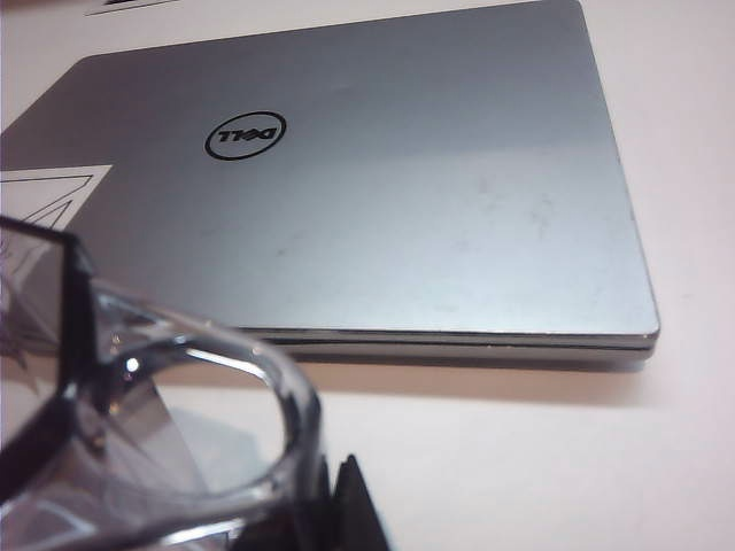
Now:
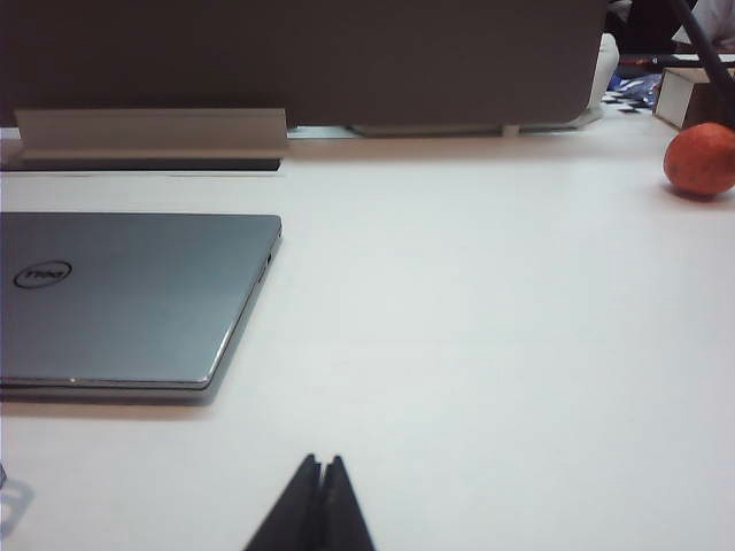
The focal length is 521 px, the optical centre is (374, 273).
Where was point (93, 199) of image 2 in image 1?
[254, 18]
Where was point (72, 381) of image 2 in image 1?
[382, 334]
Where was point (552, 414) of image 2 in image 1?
out of view
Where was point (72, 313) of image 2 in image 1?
[321, 200]
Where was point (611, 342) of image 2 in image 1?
out of view
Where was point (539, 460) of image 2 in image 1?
out of view
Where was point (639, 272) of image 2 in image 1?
out of view
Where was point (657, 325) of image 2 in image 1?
out of view
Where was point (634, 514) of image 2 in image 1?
out of view
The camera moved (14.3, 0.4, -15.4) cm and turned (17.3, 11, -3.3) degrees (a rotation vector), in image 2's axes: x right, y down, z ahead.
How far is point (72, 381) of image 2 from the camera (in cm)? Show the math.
Same point in image 1: (382, 334)
Lens distortion: small
With the camera's turn undone = (382, 334) rotated by (-17.3, -11, 3.3) degrees = (268, 505)
Shift in x = 268 − 72 = 196 px
Pixels from centre = 268 − 374 = -106 px
Depth = (focal length × move right − pixels from centre × move ahead) / shift = (521 × 14.3 − (-106) × (-15.4)) / 196 = (7450.3 − 1632.4) / 196 = 5817.9 / 196 = 29.7 cm
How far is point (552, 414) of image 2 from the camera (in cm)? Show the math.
Same point in image 1: out of view, so can't triangulate
Depth ≈ 30.3 cm
